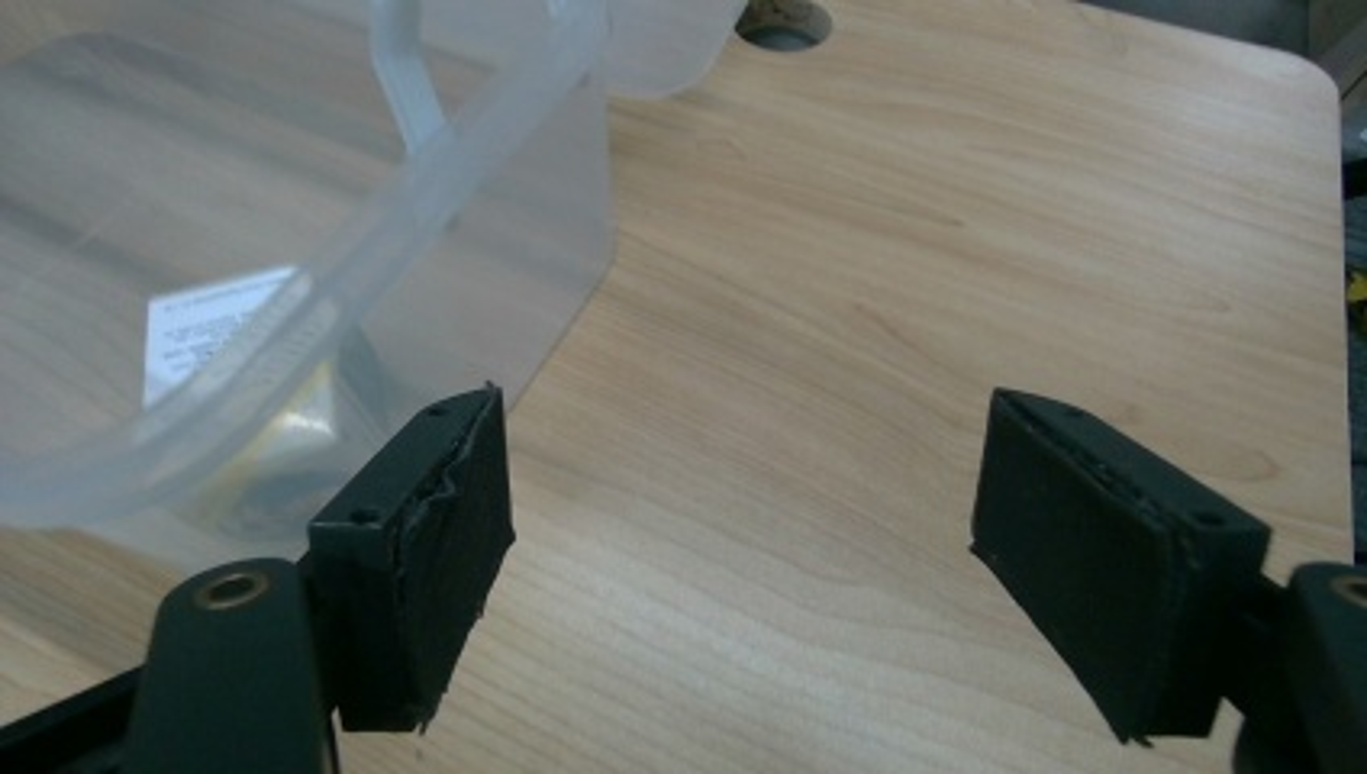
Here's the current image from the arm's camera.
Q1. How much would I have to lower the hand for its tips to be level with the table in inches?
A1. about 4 inches

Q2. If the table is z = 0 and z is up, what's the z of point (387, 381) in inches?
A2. about 2 inches

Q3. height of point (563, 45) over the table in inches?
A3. about 4 inches

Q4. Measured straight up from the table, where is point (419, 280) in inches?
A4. about 3 inches

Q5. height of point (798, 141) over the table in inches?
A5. about 0 inches

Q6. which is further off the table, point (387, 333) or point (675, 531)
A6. point (387, 333)

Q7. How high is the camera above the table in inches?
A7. about 8 inches

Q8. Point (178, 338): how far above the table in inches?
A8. about 2 inches

